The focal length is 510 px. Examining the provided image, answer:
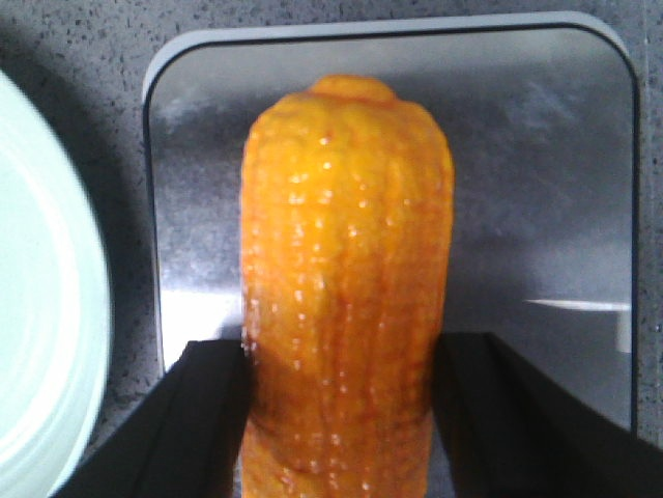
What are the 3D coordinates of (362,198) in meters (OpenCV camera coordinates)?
(0.006, -0.007, 0.095)

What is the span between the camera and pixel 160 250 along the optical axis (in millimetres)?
149

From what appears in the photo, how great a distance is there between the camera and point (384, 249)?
3.83 inches

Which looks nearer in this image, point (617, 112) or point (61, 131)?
point (617, 112)

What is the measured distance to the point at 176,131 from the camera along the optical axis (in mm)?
144

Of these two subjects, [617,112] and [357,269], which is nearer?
[357,269]

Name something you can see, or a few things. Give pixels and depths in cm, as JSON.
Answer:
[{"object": "scale", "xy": [539, 156], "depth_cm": 13.9}, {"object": "corn", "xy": [347, 281], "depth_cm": 9.6}]

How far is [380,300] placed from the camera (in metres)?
0.099

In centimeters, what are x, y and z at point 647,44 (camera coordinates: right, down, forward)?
(10.8, -6.5, 17.3)

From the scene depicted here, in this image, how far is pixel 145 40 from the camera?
6.75 inches

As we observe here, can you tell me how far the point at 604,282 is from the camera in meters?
0.142

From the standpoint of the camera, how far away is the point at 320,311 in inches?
3.83

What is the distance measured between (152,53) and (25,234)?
0.076 meters

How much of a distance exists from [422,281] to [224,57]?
86 millimetres

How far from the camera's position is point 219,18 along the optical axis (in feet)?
0.550

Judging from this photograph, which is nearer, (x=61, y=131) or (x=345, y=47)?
(x=345, y=47)

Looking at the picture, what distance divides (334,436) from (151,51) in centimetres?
13.7

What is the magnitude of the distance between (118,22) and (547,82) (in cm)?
13.7
